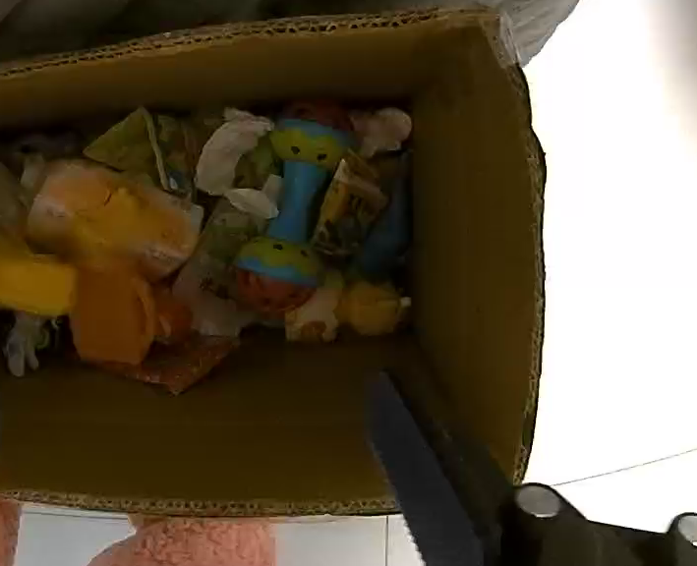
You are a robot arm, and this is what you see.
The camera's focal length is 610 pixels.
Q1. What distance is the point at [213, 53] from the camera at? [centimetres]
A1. 24.4cm, roughly.

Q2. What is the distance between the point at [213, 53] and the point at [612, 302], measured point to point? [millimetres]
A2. Around 630mm, point to point.

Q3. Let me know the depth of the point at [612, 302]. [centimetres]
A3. It's roughly 71.7cm from the lens.

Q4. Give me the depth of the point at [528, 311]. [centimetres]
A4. 24.2cm or so.

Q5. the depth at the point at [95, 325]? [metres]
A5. Estimated at 0.389m.

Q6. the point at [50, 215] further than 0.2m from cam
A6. yes

